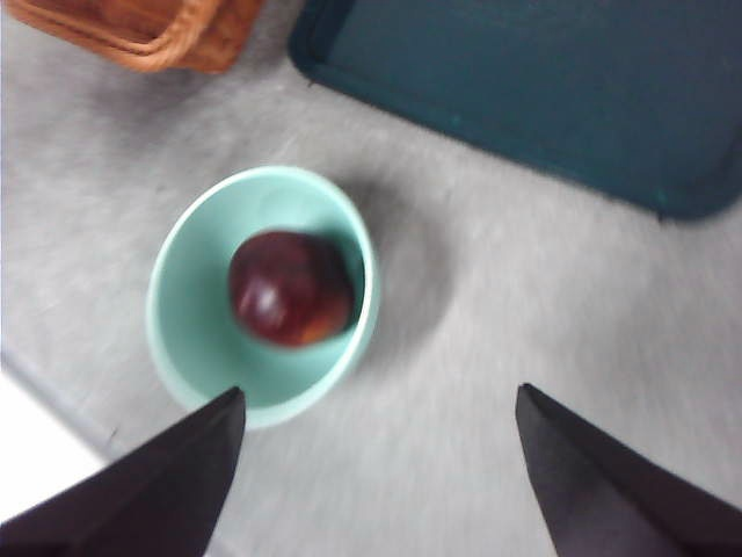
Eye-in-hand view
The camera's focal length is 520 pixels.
**Question:** Side of the dark green tray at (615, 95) with respect to the end effector: left or right?
**Answer:** right

**Question:** Side of the bowl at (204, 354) with respect to the end effector: left or right?
**Answer:** left

**Question:** Vertical misalignment, gripper frame, to the dark green tray: how much and which way in centimetres?
**Answer:** up 6.2 centimetres

**Question:** From the camera, how far is the dark green tray in centimetres?
**Answer:** 26.0 centimetres

**Question:** How far forward must the end effector still travel before its fingertips come level with the bowl in centimetres?
**Answer:** 13.4 centimetres

